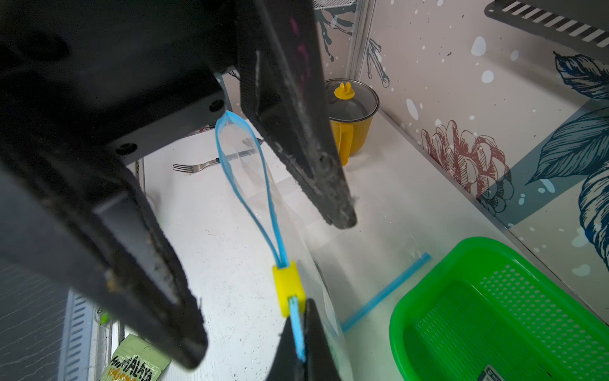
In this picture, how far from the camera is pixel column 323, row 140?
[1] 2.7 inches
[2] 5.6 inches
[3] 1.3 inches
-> [1] 2.7 inches
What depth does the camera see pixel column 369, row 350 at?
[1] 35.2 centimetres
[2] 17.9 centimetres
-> [1] 35.2 centimetres
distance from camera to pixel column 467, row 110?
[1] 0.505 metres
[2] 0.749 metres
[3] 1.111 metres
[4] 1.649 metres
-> [1] 0.505 metres
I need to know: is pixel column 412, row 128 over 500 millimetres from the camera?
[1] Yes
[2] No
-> [1] Yes
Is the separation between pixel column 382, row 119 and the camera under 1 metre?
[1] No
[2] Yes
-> [2] Yes
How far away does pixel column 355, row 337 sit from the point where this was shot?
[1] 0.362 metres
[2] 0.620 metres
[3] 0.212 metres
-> [1] 0.362 metres
